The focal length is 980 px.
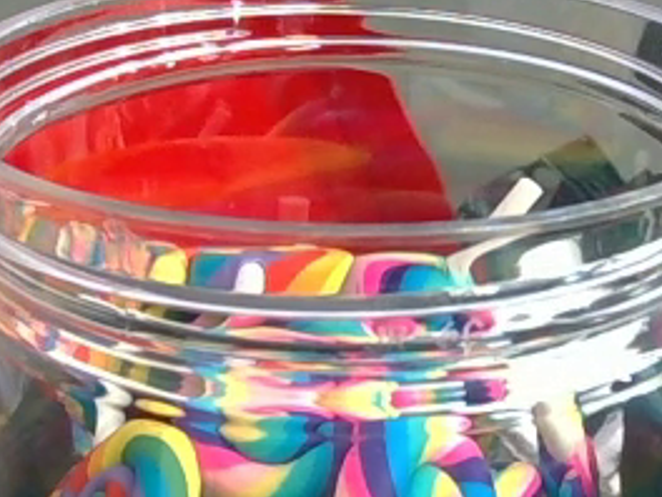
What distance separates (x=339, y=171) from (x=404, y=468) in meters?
0.076

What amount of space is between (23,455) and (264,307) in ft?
0.114

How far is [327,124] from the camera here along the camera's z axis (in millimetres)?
146

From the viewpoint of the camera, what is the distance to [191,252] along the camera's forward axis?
0.079 meters

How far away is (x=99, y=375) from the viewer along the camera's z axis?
0.080 meters

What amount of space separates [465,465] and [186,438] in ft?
0.074

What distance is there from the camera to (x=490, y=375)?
76 millimetres

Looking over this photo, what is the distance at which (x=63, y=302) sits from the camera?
79 millimetres

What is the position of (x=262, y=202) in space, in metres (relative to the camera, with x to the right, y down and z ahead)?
(-0.010, -0.007, 0.147)

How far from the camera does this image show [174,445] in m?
0.080

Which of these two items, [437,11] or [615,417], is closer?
[615,417]

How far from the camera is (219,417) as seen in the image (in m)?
0.077

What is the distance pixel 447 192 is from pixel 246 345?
0.075 metres

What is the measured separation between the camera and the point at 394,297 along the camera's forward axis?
72 mm

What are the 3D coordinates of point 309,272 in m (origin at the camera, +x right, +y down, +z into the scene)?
(-0.002, 0.002, 0.076)

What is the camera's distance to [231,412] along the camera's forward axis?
0.077 metres

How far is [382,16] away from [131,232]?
0.068 meters

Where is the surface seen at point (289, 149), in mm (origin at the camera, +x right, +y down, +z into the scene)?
(-6, -15, 147)
